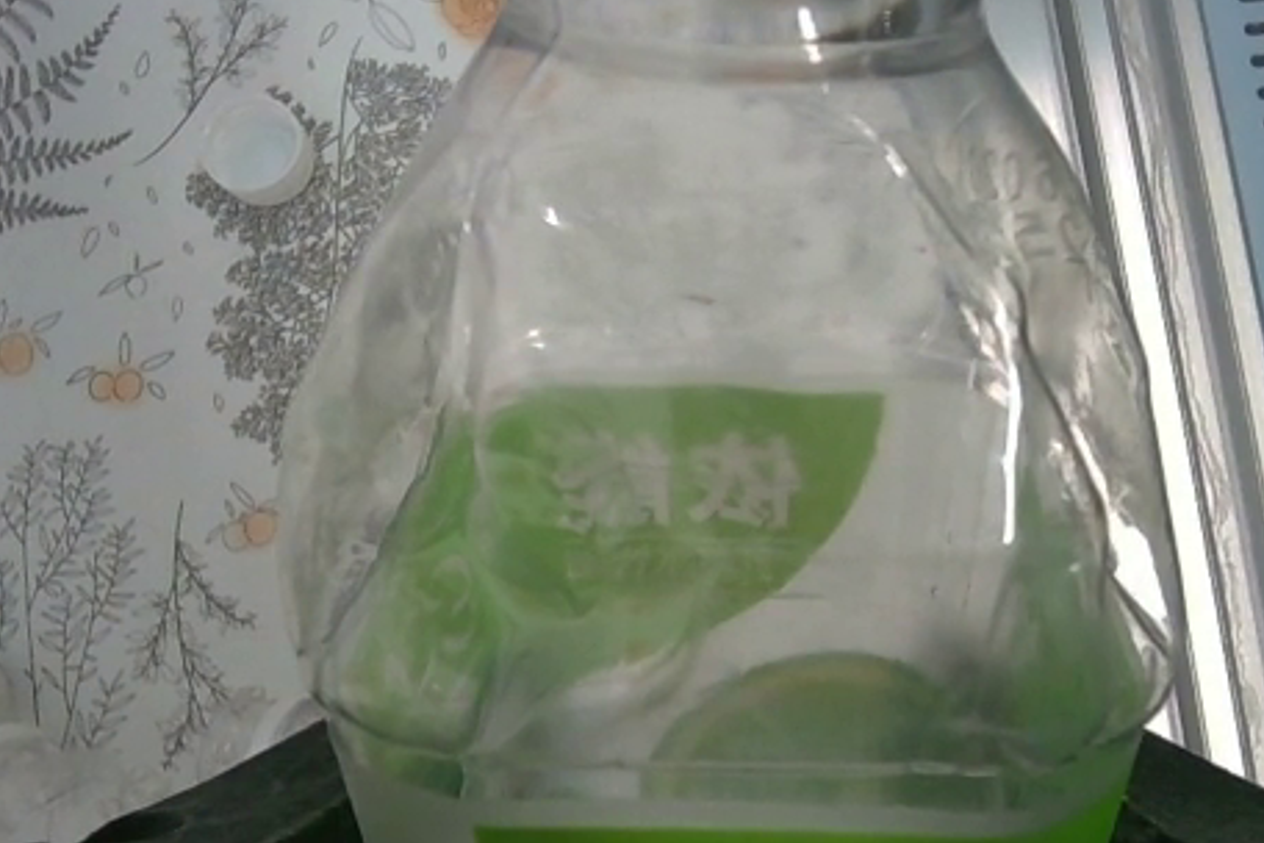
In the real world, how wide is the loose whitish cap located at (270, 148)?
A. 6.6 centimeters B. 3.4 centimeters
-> B. 3.4 centimeters
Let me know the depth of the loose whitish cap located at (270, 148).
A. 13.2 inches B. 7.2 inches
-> A. 13.2 inches
